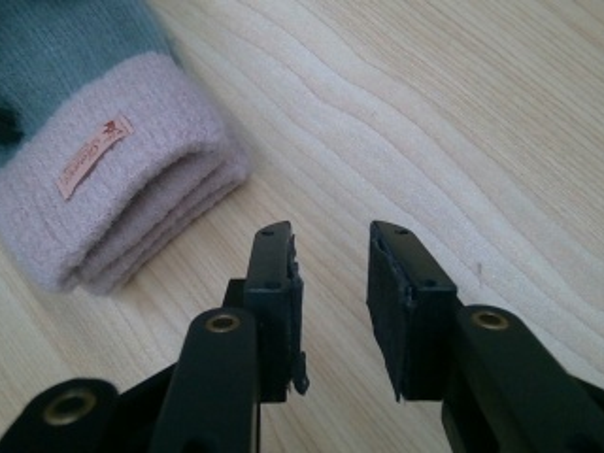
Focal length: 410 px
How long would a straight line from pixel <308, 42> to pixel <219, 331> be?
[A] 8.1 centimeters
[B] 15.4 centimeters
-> B
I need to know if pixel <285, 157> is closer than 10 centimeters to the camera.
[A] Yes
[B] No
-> B
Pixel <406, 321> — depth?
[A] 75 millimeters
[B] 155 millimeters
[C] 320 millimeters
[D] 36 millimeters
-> A
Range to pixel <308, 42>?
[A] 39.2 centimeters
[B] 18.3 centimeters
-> B
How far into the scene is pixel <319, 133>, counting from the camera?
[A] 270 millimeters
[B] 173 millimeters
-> B
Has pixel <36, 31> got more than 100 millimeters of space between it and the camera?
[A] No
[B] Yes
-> B
